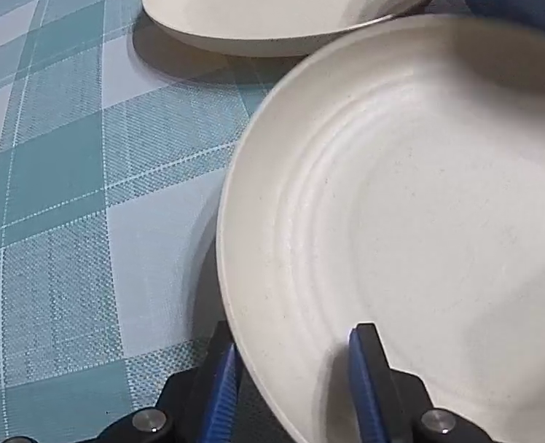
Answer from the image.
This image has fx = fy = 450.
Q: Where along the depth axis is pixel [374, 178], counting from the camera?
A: 17.6cm
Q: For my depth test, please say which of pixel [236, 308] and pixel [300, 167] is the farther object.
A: pixel [300, 167]
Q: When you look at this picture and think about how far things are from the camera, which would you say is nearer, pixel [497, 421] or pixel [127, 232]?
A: pixel [497, 421]
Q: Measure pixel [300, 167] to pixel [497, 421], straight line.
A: 11.6cm
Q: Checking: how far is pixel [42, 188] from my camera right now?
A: 24.3cm
